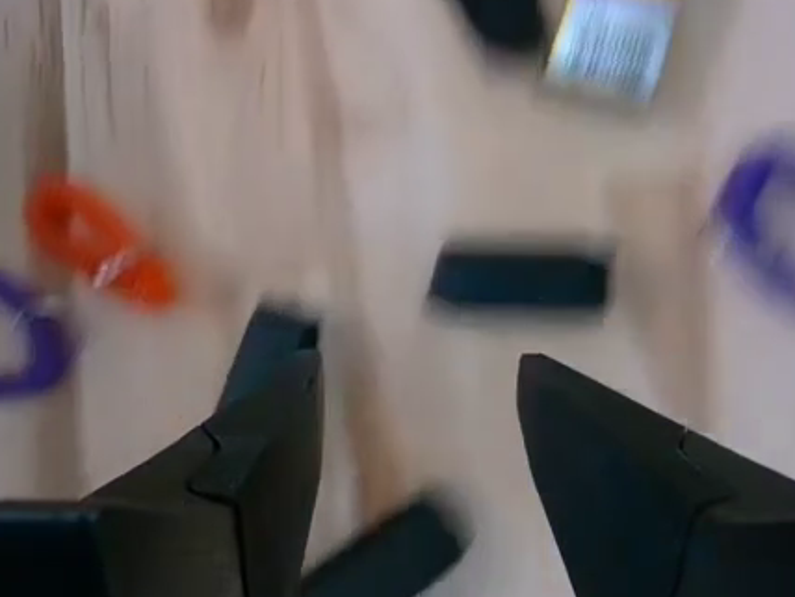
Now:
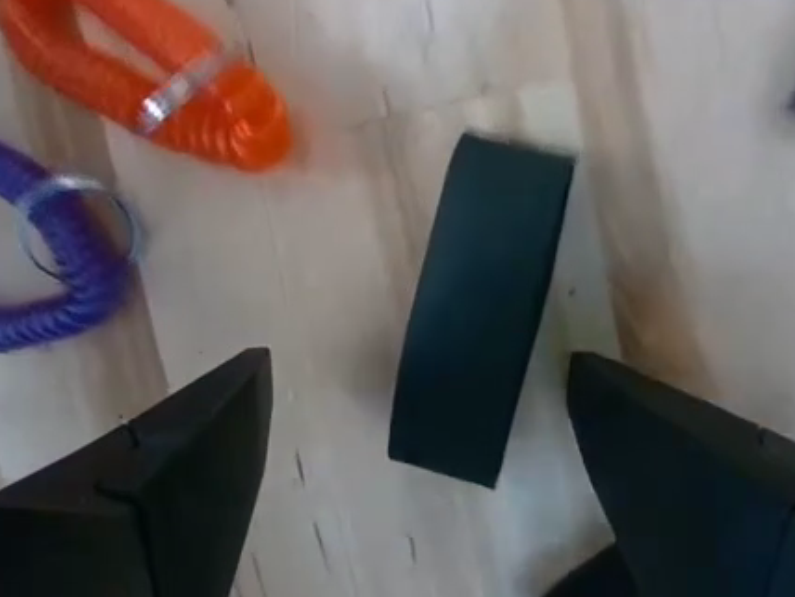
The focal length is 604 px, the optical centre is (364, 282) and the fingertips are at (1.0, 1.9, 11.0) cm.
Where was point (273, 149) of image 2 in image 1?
[162, 299]
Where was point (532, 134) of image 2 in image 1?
[303, 300]
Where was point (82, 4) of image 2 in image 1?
[79, 212]
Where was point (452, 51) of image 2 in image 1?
[266, 249]
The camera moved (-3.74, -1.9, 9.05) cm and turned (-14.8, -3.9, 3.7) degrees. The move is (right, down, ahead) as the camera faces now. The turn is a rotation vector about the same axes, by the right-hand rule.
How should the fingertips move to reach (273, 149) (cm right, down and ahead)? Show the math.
Match in image 1: (162, 299)
Lens distortion: small
With the camera's turn undone = (162, 299) rotated by (14.8, 3.9, -3.7) degrees = (199, 154)
Parallax in x = 199 - 273 = -74 px
Pixels from centre = 199 - 364 = -165 px
Depth = (focal length * move right - pixels from centre * move ahead) / parallax = (604 * (-3.74) - (-165) * 9.05) / (-74) = (-2258.96 - (-1493.25)) / (-74) = -765.71 / (-74) = 10.3 cm
Right of the camera = (x - centre x) * depth / focal length = (273 - 364) * 10.3 / 604 = -1.6 cm
Down from the camera = (y - centre y) * depth / focal length = (149 - 282) * 10.3 / 604 = -2.3 cm
From the fingertips = (right, down, depth) - fingertips = (-1.6, -2.3, 10.3) - (1.0, 1.9, 11.0) = (-2.6, -4.2, -0.7) cm
Is that point where the fingertips would close? no
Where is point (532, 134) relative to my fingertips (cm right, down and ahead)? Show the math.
Match in image 1: (303, 300)
Lens distortion: small
With the camera's turn undone = (303, 300) rotated by (14.8, 3.9, -3.7) degrees = (340, 145)
Parallax in x = 340 - 532 = -192 px
Pixels from centre = 340 - 364 = -24 px
Depth = (focal length * move right - pixels from centre * move ahead) / parallax = (604 * (-3.74) - (-24) * 9.05) / (-192) = (-2258.96 - (-217.2)) / (-192) = -2041.76 / (-192) = 10.6 cm
Right of the camera = (x - centre x) * depth / focal length = (532 - 364) * 10.6 / 604 = 2.9 cm
Down from the camera = (y - centre y) * depth / focal length = (134 - 282) * 10.6 / 604 = -2.6 cm
From the fingertips = (right, down, depth) - fingertips = (2.9, -2.6, 10.6) - (1.0, 1.9, 11.0) = (1.9, -4.5, -0.4) cm
Is that point where the fingertips would close? no
